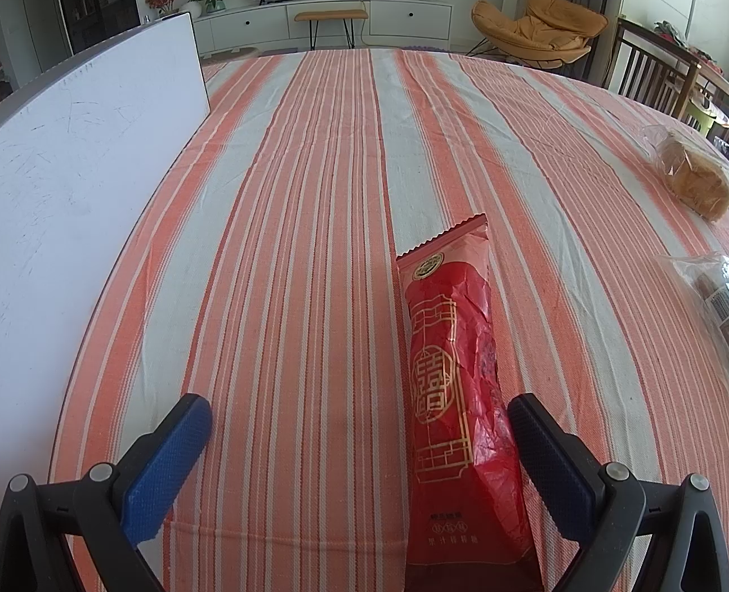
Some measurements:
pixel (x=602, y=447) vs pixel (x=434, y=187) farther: Pixel (x=434, y=187).
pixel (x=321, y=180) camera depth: 18.2 cm.
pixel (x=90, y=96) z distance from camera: 11.0 cm.
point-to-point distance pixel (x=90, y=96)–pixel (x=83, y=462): 16.9 cm.
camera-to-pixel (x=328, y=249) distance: 15.2 cm.
